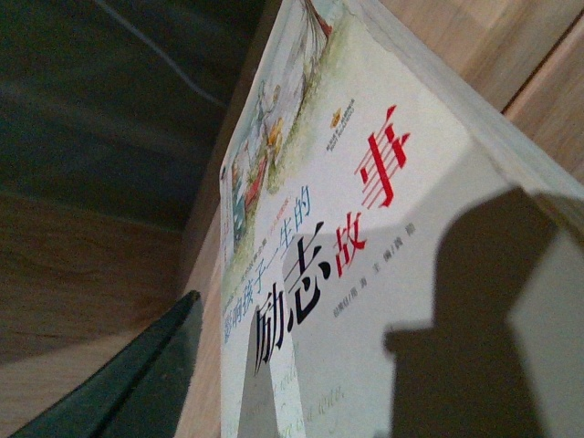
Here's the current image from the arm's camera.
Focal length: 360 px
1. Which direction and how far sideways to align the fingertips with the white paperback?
Right 1.2 cm.
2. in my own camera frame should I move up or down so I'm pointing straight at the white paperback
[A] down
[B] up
B
